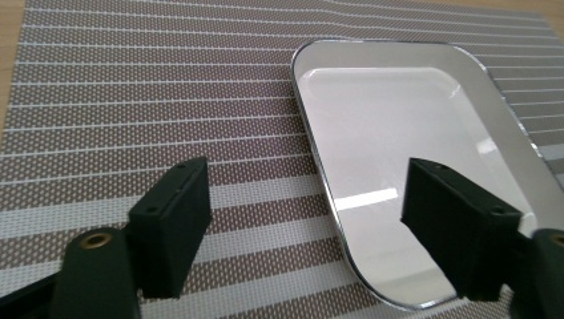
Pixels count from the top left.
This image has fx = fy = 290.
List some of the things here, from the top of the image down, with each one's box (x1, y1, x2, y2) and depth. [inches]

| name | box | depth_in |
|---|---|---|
| brown striped placemat | [0, 0, 564, 318] | 5.7 |
| white rectangular tray | [293, 41, 564, 308] | 7.3 |

